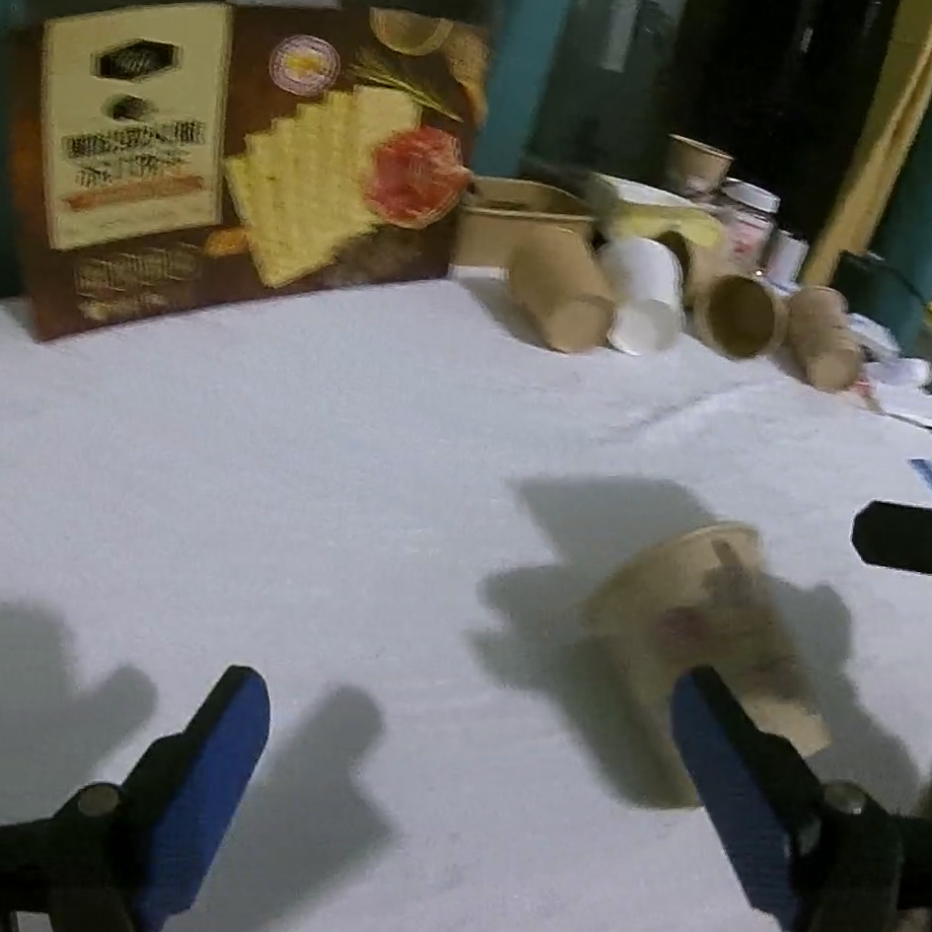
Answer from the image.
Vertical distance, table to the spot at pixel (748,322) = 37 mm
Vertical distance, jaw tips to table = 81 mm
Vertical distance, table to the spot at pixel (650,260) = 65 mm
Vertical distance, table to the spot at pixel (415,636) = 0 mm
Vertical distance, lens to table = 195 mm
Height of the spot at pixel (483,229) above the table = 38 mm
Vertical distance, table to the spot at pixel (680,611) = 56 mm
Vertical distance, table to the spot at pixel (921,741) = 0 mm
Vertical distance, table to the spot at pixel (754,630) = 60 mm
